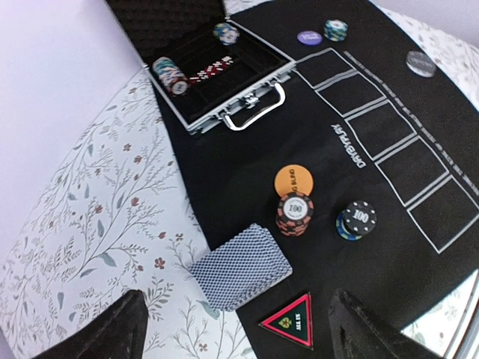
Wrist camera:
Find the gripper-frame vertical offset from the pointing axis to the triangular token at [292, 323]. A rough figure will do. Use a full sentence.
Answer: From the hand camera's perspective, the triangular token at [292, 323] is offset from the gripper centerline by 170 mm down.
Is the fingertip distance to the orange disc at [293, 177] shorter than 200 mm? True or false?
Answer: False
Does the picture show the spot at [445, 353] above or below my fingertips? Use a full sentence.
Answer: The spot at [445, 353] appears below the fingertips in the picture.
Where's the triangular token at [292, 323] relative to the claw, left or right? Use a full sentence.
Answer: The triangular token at [292, 323] lies to the gripper's right.
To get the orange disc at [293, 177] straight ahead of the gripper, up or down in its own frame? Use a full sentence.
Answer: In the gripper frame, the vertical direction toward the orange disc at [293, 177] is down.
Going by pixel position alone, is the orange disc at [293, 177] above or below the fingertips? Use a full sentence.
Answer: In the frame, the orange disc at [293, 177] is above the fingertips.
